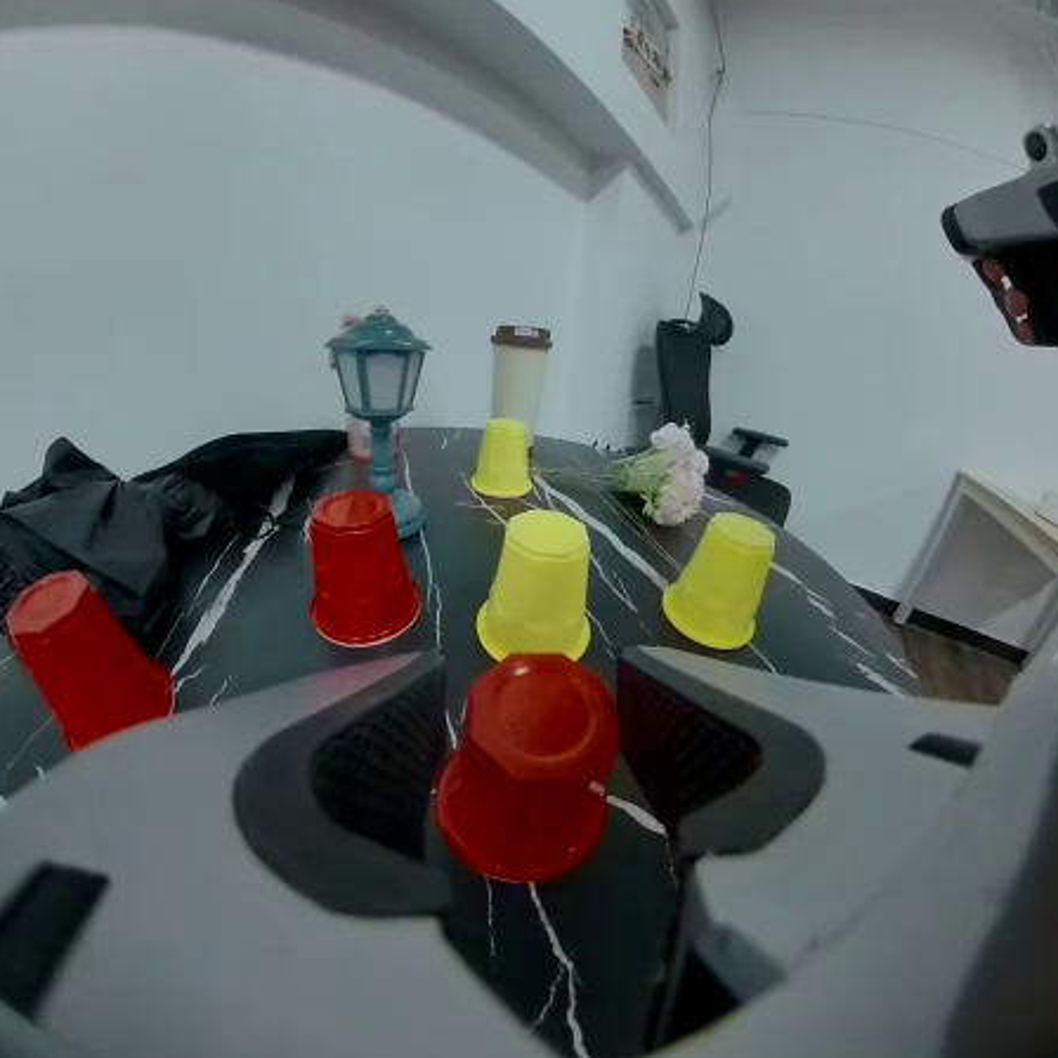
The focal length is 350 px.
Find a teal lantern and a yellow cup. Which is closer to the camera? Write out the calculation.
Teal lantern: pixel (379, 357), depth: about 24.3 cm
Yellow cup: pixel (537, 601), depth: about 18.4 cm
Compare the depths: 18.4 < 24.3
Answer: yellow cup
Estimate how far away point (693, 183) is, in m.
1.109
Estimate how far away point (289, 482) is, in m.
0.372
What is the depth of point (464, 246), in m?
0.657
